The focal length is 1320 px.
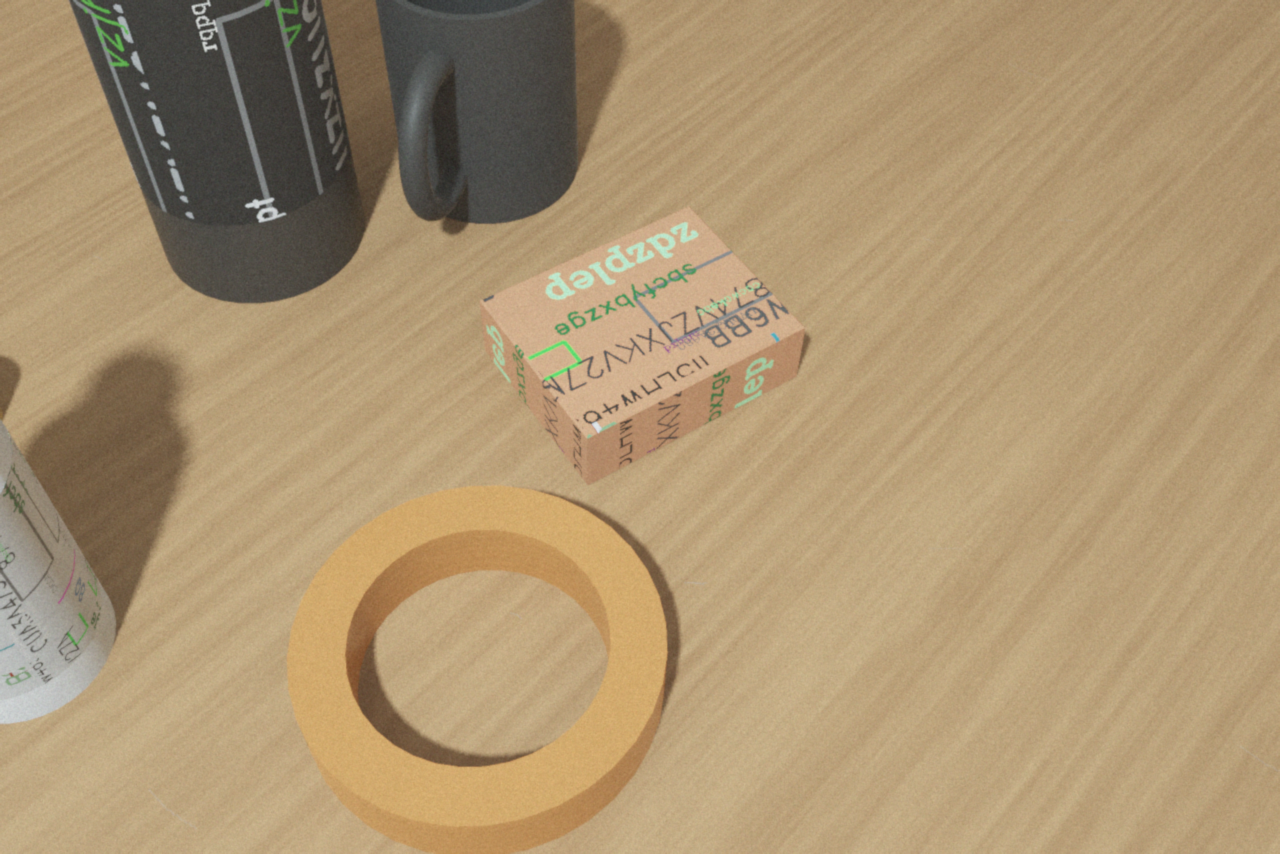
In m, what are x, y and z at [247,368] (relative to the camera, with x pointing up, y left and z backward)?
(0.021, 0.139, -0.470)

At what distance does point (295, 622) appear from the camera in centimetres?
38.3

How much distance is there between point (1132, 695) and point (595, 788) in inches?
6.59

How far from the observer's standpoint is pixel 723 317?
45.2 cm

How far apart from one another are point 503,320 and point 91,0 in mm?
158

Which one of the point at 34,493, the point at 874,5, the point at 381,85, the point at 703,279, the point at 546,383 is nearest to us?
the point at 34,493

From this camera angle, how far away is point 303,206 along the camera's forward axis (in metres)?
0.464

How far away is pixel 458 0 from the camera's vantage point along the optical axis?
51.1cm

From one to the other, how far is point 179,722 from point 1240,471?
35.4 cm

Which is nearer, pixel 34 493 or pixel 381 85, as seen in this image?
pixel 34 493

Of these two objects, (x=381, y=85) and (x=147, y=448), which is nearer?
(x=147, y=448)

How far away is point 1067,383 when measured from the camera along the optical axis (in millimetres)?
474

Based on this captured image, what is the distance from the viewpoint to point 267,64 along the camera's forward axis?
415 mm

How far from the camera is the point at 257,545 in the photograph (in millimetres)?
427

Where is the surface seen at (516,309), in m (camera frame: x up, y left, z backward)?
(0.040, 0.042, -0.452)

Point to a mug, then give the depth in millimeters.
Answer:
(482, 105), 470 millimeters

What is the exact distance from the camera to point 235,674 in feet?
1.310

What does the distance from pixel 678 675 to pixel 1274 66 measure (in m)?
0.401
